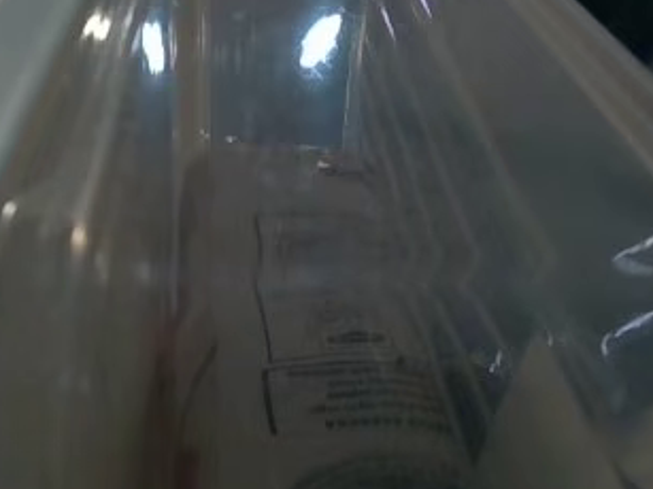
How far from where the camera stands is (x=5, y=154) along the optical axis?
0.10m

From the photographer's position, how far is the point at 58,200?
0.464ft

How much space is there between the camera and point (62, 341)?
5.86 inches

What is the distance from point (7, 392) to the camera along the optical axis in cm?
11.4

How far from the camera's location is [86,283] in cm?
16.9

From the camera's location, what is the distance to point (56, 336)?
14.4cm

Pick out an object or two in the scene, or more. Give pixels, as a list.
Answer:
- box (243, 375)
